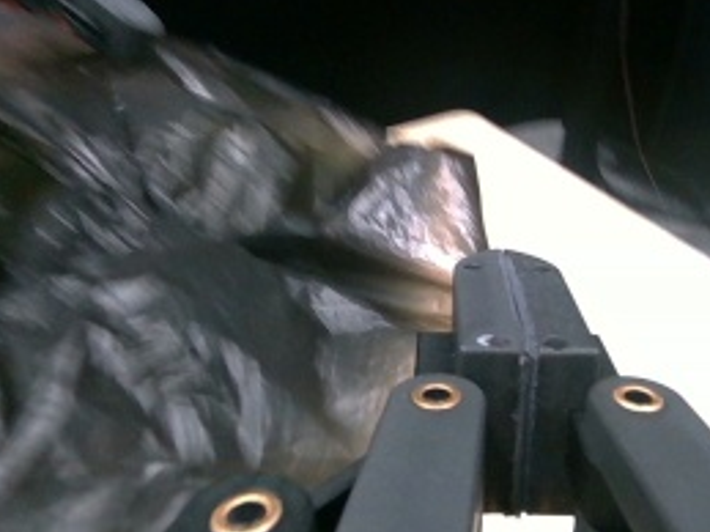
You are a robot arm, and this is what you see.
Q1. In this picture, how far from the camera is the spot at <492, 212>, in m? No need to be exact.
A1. 0.55 meters.

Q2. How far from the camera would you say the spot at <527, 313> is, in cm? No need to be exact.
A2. 9 centimeters.

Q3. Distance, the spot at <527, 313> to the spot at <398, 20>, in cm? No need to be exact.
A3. 131 centimeters.

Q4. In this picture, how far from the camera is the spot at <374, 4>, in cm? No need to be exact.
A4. 124 centimeters.

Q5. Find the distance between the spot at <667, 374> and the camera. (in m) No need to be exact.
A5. 0.38 meters.

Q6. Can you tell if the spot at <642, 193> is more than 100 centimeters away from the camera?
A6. Yes.

